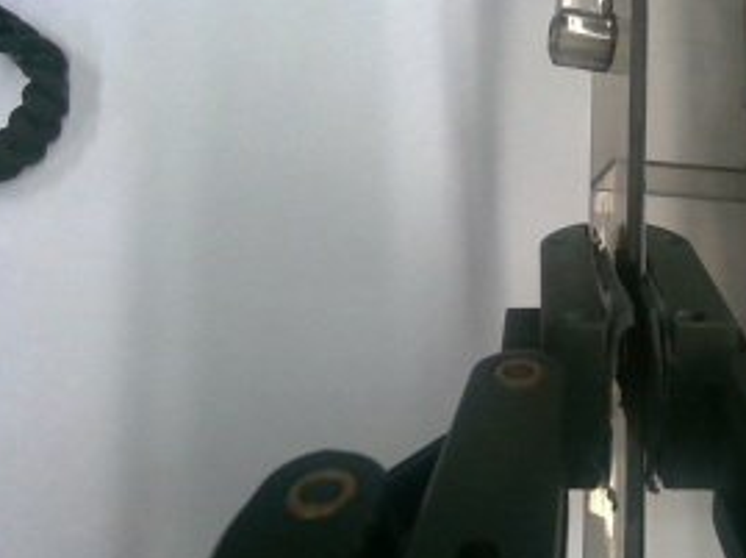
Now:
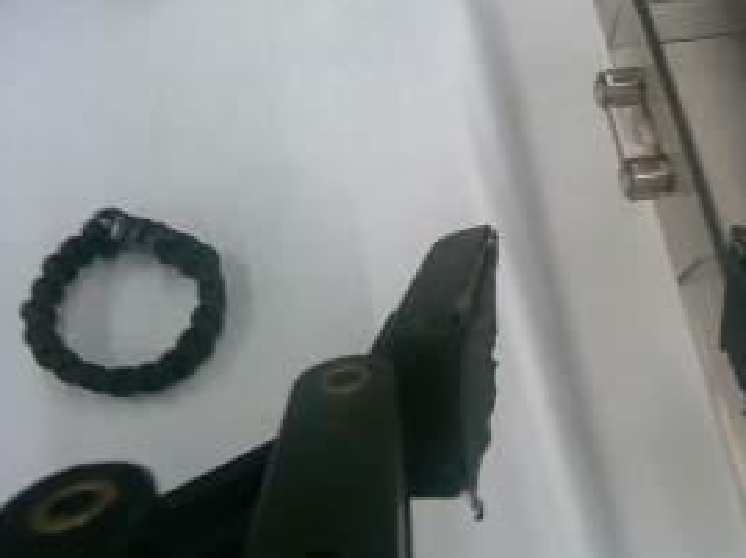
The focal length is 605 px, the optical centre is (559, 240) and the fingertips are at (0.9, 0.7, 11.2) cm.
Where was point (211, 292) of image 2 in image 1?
[43, 94]
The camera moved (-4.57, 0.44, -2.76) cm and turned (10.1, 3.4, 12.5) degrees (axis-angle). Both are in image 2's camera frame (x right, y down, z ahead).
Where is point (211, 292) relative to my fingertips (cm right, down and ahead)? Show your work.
Match in image 1: (43, 94)
Lens distortion: small
Without the rotation = (43, 94) rotated by (-10.1, -3.4, -12.5) degrees = (-25, 321)
Shift in x = -25 − 211 = -236 px
Pixels from centre = -25 − 559 = -584 px
Depth = (focal length × move right − pixels from centre × move ahead) / shift = (605 × (-4.57) − (-584) × (-2.76)) / (-236) = (-2764.85 − 1611.84) / (-236) = -4376.69 / (-236) = 18.5 cm
Right of the camera = (x − centre x) × depth / focal length = (211 − 559) × 18.5 / 605 = -10.6 cm
Down from the camera = (y − centre y) × depth / focal length = (292 − 240) × 18.5 / 605 = 1.6 cm
From the fingertips = (right, down, depth) − fingertips = (-10.6, 1.6, 18.5) − (0.9, 0.7, 11.2) = (-11.5, 0.9, 7.3) cm
Is that point where the fingertips would close? no
